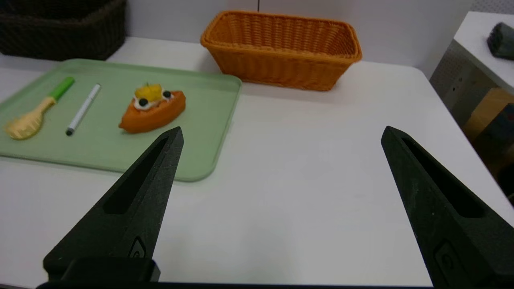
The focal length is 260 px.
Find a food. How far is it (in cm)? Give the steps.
Pixel: (158, 104)
Edges: (132, 100), (172, 120)
Size in pixels = √((172 − 132)² + (120 − 100)²) = 45 px
Actual size ≈ 6.4 cm
Distance = focal length × actual size / size in pixels = 260 × 6.4 / 45 = 37.0 cm
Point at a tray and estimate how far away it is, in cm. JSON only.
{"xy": [100, 147], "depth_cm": 37.2}
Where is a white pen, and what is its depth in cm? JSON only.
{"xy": [79, 115], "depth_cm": 40.9}
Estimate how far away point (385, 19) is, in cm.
55.7
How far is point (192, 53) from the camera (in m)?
0.603
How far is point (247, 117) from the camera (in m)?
0.440
